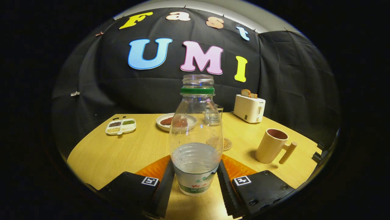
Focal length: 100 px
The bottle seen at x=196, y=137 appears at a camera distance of 9 cm.
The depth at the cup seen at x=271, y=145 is 21 cm.
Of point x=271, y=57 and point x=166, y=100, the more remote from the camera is point x=271, y=57.
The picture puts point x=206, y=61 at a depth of 67 cm.
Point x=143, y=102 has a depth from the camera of 59 cm.
